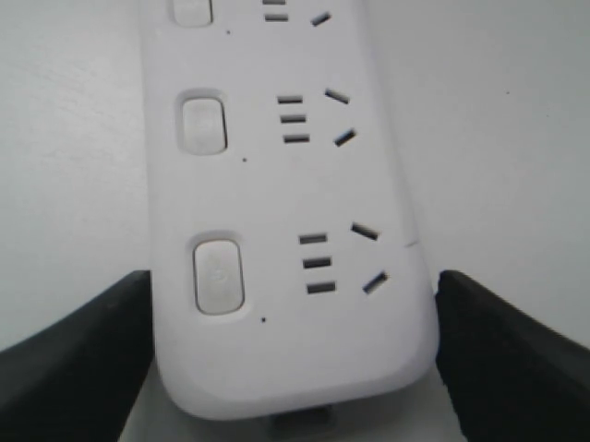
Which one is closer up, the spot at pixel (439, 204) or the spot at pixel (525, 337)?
the spot at pixel (525, 337)
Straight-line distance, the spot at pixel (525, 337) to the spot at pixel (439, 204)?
Straight line: 3.0 in.
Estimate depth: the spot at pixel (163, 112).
It's about 4.7 in away.
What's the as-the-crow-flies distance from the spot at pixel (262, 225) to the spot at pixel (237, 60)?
Estimated: 1.9 in.
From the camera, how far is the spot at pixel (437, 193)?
6.2 in from the camera.
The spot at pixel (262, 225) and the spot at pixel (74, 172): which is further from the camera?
The spot at pixel (74, 172) is further.
